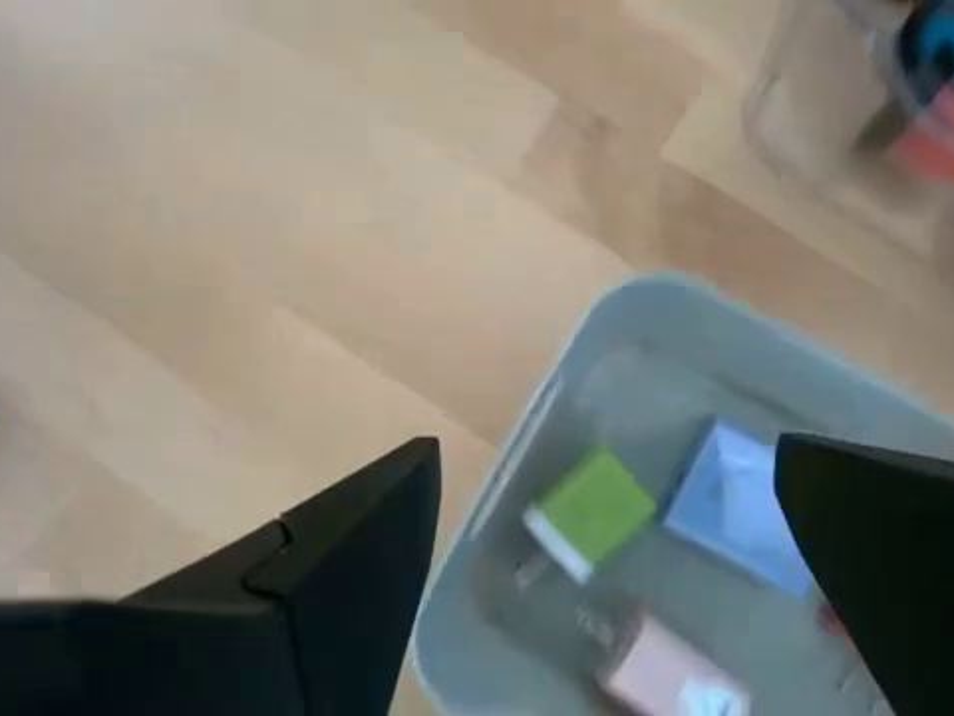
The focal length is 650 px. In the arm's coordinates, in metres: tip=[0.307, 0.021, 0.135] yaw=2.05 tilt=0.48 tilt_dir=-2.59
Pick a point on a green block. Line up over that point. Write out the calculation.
Green block: at (591, 506)
Spot straight below the gripper: (598, 449)
Error right in the image ≈ -0.003 m
Error up in the image ≈ -0.020 m
Image right, in the arm's axes = (cos(yaw), sin(yaw)) = (cos(2.05), sin(2.05)) = (-0.461, 0.887)
Image up, in the arm's axes = (-sin(yaw), cos(yaw)) = (-0.887, -0.461)
Move = error right × image right + error up × image up = -0.003 × (-0.461, 0.887) + (-0.020) × (-0.887, -0.461) = (0.019, 0.007) m
New position = tip + move = (0.307, 0.021) + (0.019, 0.007) = (0.326, 0.028) m
Distance to move = √(0.019² + 0.007²) = 0.02025 m
Lined up before the move (within 0.02 m)? 0.02025 ≥ 0.02, so no
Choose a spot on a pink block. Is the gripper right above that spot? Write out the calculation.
Pink block: at (672, 671)
Spot straight below the gripper: (598, 449)
Error right in the image ≈ 0.023 m
Error up in the image ≈ -0.071 m
Image right, in the arm's axes = (cos(yaw), sin(yaw)) = (cos(2.05), sin(2.05)) = (-0.461, 0.887)
Image up, in the arm's axes = (-sin(yaw), cos(yaw)) = (-0.887, -0.461)
Move = error right × image right + error up × image up = 0.023 × (-0.461, 0.887) + (-0.071) × (-0.887, -0.461) = (0.052, 0.053) m
New position = tip + move = (0.307, 0.021) + (0.052, 0.053) = (0.359, 0.074) m
Distance to move = √(0.052² + 0.053²) = 0.074 m
Lined up (within 0.02 m)? 0.074 ≥ 0.02, so no
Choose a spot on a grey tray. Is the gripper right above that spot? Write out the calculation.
Grey tray: at (559, 426)
Spot straight below the gripper: (598, 449)
Error right in the image ≈ -0.015 m
Error up in the image ≈ 0.009 m
Image right, in the arm's axes = (cos(yaw), sin(yaw)) = (cos(2.05), sin(2.05)) = (-0.461, 0.887)
Image up, in the arm's axes = (-sin(yaw), cos(yaw)) = (-0.887, -0.461)
Move = error right × image right + error up × image up = -0.015 × (-0.461, 0.887) + 0.009 × (-0.887, -0.461) = (-0.001, -0.017) m
New position = tip + move = (0.307, 0.021) + (-0.001, -0.017) = (0.306, 0.004) m
Distance to move = √((-0.001)² + (-0.017)²) = 0.017 m
Lined up (within 0.02 m)? 0.017 < 0.02, so yes
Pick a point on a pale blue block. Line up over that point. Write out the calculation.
Pale blue block: at (728, 502)
Spot straight below the gripper: (598, 449)
Error right in the image ≈ 0.047 m
Error up in the image ≈ -0.019 m
Image right, in the arm's axes = (cos(yaw), sin(yaw)) = (cos(2.05), sin(2.05)) = (-0.461, 0.887)
Image up, in the arm's axes = (-sin(yaw), cos(yaw)) = (-0.887, -0.461)
Move = error right × image right + error up × image up = 0.047 × (-0.461, 0.887) + (-0.019) × (-0.887, -0.461) = (-0.005, 0.050) m
New position = tip + move = (0.307, 0.021) + (-0.005, 0.050) = (0.302, 0.071) m
Distance to move = √((-0.005)² + 0.050²) = 0.050 m
Lined up before the move (within 0.02 m)? 0.050 ≥ 0.02, so no
